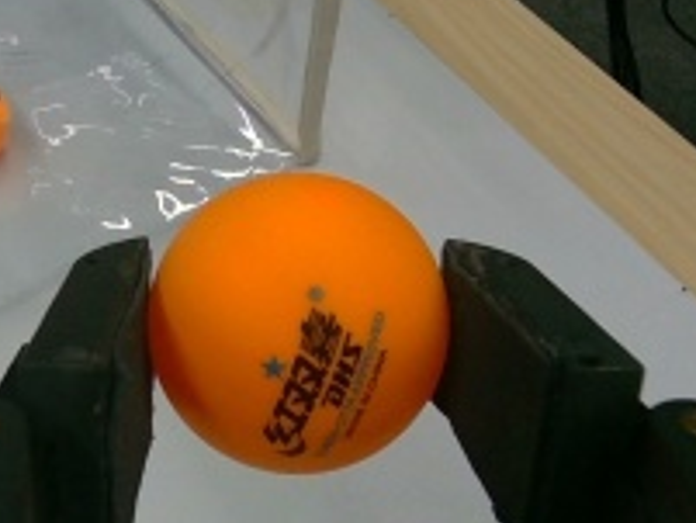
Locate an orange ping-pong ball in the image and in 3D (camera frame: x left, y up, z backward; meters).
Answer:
[299,320], at (0.005, -0.006, -0.071)

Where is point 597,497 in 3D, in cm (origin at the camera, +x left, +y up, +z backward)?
(-2.4, -2.3, -7.7)

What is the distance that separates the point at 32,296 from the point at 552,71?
0.308 metres

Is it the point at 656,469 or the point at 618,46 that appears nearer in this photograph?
the point at 656,469

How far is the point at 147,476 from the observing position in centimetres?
25.8

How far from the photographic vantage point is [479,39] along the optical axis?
0.443 metres

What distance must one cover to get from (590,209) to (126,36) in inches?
9.40

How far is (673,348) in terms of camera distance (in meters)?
0.331

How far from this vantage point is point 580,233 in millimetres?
354

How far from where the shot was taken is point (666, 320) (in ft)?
1.107

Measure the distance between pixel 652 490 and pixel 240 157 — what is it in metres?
0.289

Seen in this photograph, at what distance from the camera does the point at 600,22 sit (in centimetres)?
148.2

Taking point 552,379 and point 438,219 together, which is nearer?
point 552,379

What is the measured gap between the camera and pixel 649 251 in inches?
15.04

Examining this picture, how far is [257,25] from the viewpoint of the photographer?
38.5 centimetres

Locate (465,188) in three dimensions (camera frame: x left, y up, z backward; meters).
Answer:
(-0.052, 0.033, -0.356)

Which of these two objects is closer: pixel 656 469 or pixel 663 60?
pixel 656 469

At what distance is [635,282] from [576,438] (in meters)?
0.289
